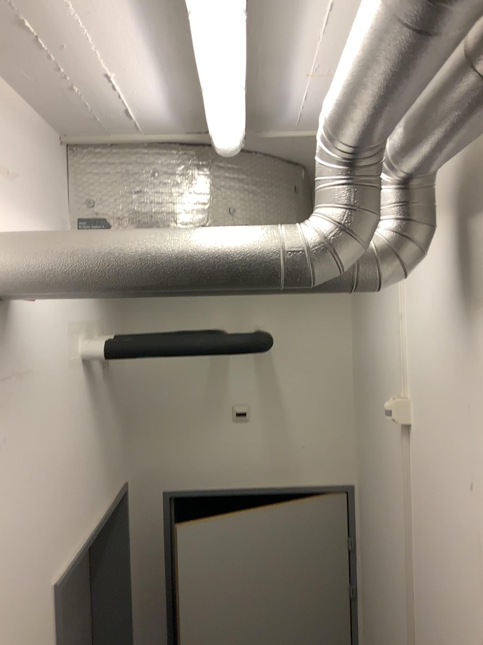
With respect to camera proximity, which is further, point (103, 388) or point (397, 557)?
point (103, 388)

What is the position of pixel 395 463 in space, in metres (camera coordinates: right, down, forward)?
(0.59, 0.56, 2.03)

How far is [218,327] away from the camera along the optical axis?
110 inches

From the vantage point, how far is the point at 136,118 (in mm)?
1685

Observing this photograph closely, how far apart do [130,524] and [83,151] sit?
1.83 meters

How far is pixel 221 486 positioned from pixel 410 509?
121 cm

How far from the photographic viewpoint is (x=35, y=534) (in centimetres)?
155

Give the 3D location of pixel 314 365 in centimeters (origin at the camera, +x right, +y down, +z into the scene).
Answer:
(39, 26, 280)

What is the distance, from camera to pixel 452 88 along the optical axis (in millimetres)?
862

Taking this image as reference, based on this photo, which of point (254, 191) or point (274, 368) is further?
point (274, 368)

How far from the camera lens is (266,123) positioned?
176cm

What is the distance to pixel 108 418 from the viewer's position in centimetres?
244

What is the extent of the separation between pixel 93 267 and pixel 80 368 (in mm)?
963

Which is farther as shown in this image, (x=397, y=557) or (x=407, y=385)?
(x=397, y=557)

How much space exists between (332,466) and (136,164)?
71.2 inches

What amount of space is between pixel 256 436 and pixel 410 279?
1403 millimetres

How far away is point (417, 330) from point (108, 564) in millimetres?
1906

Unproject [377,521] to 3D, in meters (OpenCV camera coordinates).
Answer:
(0.61, 0.92, 2.38)

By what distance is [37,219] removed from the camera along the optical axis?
1642 millimetres

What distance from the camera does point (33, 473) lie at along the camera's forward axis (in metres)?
1.53

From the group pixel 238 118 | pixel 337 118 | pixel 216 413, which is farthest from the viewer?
pixel 216 413

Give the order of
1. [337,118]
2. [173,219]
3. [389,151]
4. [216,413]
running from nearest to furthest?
[337,118]
[389,151]
[173,219]
[216,413]

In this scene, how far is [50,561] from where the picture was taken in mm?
1640
